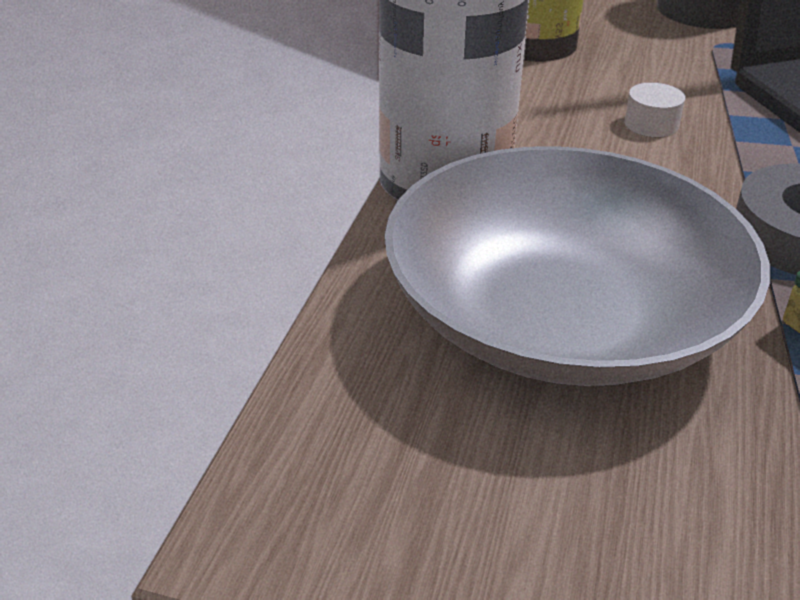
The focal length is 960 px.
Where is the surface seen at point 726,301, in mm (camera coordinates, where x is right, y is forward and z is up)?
(129, 378, -1)

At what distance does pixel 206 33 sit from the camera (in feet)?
7.303

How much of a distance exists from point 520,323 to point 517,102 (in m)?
0.114

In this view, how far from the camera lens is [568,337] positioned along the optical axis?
384mm

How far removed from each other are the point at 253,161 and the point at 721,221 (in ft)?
4.738

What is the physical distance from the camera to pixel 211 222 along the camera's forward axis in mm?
1611

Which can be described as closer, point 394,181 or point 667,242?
point 667,242

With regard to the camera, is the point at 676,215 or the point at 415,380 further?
the point at 676,215

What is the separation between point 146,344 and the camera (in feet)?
4.481

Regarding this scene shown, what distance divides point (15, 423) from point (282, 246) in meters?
0.505

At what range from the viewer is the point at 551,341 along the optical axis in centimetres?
38.2

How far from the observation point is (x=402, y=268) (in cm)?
37.9

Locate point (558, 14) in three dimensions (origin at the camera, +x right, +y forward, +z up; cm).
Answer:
(9.6, 58.1, 17.3)

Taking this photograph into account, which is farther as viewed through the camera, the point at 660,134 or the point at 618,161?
the point at 660,134

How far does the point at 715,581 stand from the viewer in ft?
0.982

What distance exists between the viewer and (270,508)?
0.320m

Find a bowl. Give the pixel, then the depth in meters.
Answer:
(576,264), 0.423 meters

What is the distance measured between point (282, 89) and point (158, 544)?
1.159 metres
